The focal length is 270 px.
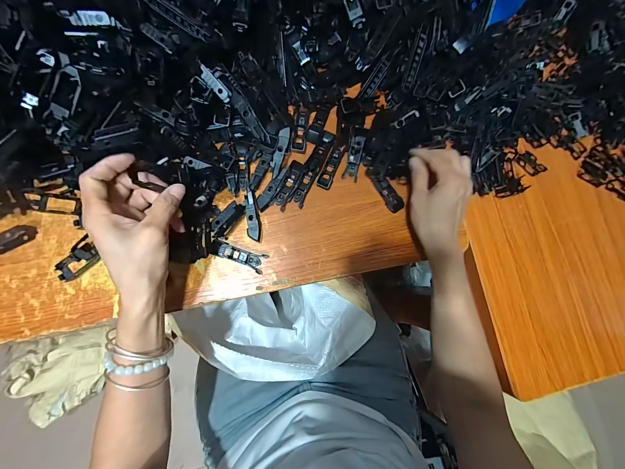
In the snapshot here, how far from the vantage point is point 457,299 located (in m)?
0.31

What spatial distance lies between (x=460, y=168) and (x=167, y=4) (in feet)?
1.15

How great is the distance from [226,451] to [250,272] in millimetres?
250

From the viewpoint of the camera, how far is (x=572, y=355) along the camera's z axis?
0.36 meters

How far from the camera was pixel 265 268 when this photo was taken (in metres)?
0.34

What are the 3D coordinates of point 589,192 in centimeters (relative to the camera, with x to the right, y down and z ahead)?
(41.0, -6.2, 40.0)

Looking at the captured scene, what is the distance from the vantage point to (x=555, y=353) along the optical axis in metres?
0.36

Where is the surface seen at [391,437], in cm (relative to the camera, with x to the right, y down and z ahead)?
(10.1, 25.7, 34.2)

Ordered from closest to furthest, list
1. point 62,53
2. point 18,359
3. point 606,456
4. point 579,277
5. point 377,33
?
point 62,53 < point 377,33 < point 579,277 < point 18,359 < point 606,456

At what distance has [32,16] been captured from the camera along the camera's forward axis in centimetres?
23.4

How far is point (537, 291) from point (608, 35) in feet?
1.35

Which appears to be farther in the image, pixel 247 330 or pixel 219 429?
pixel 247 330

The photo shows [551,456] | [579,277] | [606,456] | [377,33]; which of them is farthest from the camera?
[606,456]

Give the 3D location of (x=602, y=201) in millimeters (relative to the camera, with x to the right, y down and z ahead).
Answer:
(427, -48, 397)

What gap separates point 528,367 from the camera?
1.141 ft

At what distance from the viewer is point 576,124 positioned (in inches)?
15.85

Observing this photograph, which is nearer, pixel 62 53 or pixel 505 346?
pixel 62 53

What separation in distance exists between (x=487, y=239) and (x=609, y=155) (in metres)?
0.23

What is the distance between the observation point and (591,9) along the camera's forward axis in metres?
0.40

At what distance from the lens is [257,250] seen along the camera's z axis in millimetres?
341

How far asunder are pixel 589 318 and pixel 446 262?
0.25 m

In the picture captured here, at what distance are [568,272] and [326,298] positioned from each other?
34.6cm

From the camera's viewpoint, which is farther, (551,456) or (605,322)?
(551,456)
